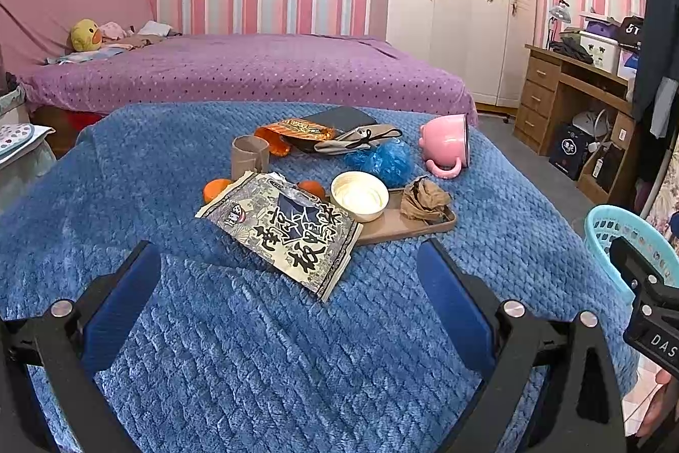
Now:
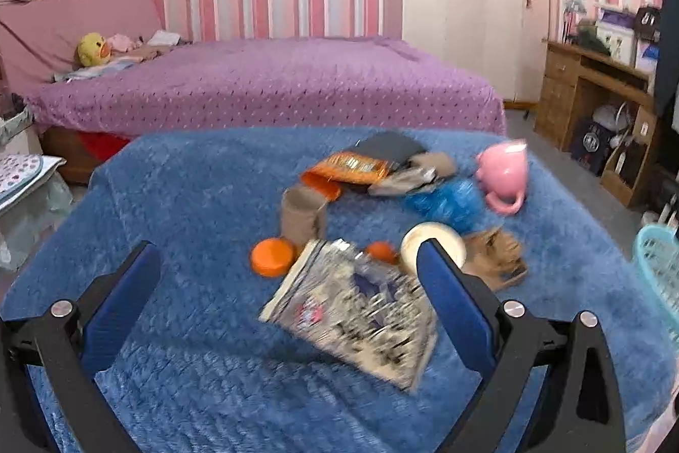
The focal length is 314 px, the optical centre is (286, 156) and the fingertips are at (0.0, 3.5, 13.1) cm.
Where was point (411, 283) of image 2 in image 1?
[332, 210]
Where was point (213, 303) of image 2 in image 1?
[166, 222]
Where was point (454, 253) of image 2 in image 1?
[379, 195]
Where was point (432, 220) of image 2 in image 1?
[364, 170]
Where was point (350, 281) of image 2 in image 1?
[276, 200]
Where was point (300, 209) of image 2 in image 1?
[245, 150]
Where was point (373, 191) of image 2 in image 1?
[318, 149]
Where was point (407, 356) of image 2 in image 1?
[318, 264]
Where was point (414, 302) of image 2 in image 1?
[332, 224]
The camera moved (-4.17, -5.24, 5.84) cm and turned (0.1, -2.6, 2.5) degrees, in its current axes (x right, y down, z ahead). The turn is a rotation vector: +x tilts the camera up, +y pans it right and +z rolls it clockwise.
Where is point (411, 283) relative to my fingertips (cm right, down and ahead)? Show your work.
Same point in image 1: (332, 210)
Lens distortion: too large to triangulate
Estimated depth: about 21.6 cm
Right of the camera: about 9.7 cm
Down from the camera: about 9.9 cm
Offset = (right, down, depth) - fingertips = (9.7, 9.9, 21.6) - (0.0, 3.5, 13.1) = (9.7, 6.4, 8.5) cm
Would closing now pinch that exact spot? no
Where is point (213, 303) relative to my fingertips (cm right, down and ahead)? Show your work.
Same point in image 1: (166, 222)
Lens distortion: too large to triangulate
Estimated depth: about 24.0 cm
Right of the camera: about -6.2 cm
Down from the camera: about 12.4 cm
Offset = (right, down, depth) - fingertips = (-6.2, 12.4, 24.0) - (0.0, 3.5, 13.1) = (-6.2, 8.9, 10.9) cm
Would closing now pinch that exact spot? no
